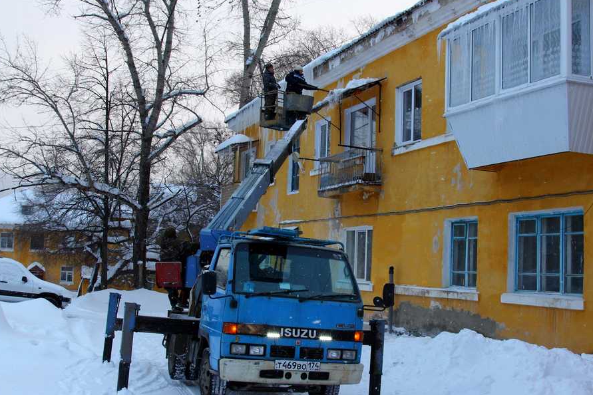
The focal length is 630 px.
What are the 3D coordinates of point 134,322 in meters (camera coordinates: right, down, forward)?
(-2.03, 1.56, 7.88)

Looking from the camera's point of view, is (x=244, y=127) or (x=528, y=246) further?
(x=244, y=127)

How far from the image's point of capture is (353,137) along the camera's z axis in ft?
56.3

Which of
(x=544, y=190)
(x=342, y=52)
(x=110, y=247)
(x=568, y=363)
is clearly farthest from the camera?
(x=110, y=247)

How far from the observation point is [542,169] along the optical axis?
10733 mm

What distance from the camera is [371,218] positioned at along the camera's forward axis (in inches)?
625

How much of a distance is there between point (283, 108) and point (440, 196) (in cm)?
433

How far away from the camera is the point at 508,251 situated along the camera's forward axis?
11.3m

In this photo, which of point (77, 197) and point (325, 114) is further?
point (77, 197)

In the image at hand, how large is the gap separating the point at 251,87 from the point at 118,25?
11499 mm

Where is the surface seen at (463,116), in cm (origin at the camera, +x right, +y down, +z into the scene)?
(308, -150, 1156)

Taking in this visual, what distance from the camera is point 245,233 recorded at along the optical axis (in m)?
7.97

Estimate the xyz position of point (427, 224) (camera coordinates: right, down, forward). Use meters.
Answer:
(2.86, 0.59, 13.64)

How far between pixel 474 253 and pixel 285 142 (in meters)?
4.72

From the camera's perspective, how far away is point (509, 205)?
37.3ft

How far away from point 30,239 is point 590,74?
43287 mm

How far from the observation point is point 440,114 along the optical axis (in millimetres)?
13380

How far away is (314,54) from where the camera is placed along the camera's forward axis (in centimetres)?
3939

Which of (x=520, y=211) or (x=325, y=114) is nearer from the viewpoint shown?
(x=520, y=211)

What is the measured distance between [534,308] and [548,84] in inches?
147

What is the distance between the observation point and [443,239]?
13.1m

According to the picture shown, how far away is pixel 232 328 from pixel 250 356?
369mm

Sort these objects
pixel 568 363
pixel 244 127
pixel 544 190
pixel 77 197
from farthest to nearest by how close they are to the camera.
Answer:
pixel 77 197 > pixel 244 127 > pixel 544 190 > pixel 568 363
